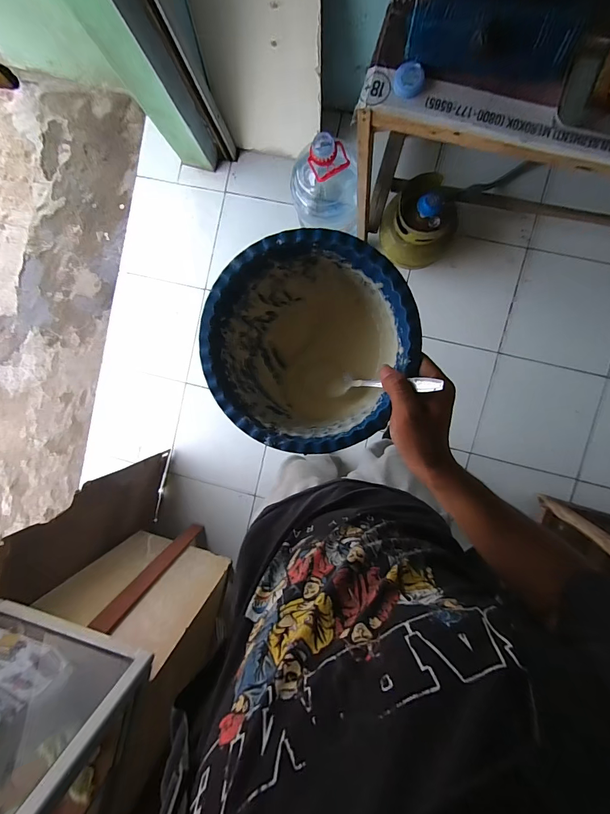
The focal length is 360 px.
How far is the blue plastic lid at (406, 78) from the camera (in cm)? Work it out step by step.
Edges: (408, 61), (408, 99)
True size ~ 7.6 cm
Apparent size = 99 - 61 = 38 px
Distance from the camera = focal length * true size / apparent size = 360 * 7.6 / 38 = 72.0 cm
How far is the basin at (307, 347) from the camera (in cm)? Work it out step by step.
Edges: (307, 228), (307, 455)
True size ~ 26.0 cm
Apparent size = 455 - 228 = 227 px
Distance from the camera = focal length * true size / apparent size = 360 * 26.0 / 227 = 41.2 cm
